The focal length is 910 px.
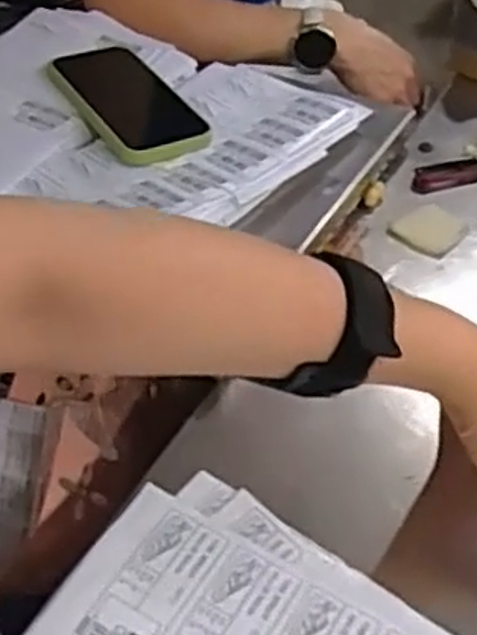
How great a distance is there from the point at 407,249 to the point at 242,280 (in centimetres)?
31.4

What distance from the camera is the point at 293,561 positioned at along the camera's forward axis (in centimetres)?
47.3

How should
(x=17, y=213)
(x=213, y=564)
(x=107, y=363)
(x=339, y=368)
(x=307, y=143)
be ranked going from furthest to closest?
(x=307, y=143)
(x=213, y=564)
(x=339, y=368)
(x=107, y=363)
(x=17, y=213)

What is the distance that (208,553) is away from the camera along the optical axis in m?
0.467

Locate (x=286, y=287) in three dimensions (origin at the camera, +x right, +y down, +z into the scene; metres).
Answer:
(0.020, -0.013, 0.387)

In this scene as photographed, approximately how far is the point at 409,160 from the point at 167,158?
230 millimetres

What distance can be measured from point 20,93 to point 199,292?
0.390 metres

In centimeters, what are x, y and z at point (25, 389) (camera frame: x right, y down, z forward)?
(-17.6, 5.9, 75.7)

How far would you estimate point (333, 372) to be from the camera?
41.3cm

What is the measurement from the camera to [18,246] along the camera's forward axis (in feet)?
1.061

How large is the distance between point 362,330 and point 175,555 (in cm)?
15.6

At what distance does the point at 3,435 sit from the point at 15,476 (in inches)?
1.35

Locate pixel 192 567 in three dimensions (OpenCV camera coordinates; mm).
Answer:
(-23, 119, 460)

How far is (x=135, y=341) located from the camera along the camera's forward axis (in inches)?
14.32

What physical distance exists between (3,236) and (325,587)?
0.241 m

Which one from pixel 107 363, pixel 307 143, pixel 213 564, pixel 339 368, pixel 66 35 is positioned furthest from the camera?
pixel 66 35

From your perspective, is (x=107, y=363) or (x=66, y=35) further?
(x=66, y=35)

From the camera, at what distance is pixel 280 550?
47.7cm

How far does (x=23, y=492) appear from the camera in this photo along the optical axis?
70.7 cm

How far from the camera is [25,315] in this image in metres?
0.332

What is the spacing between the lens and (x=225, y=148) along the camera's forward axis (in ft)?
2.124

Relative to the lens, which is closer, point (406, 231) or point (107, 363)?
point (107, 363)

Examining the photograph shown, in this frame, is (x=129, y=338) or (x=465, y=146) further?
(x=465, y=146)
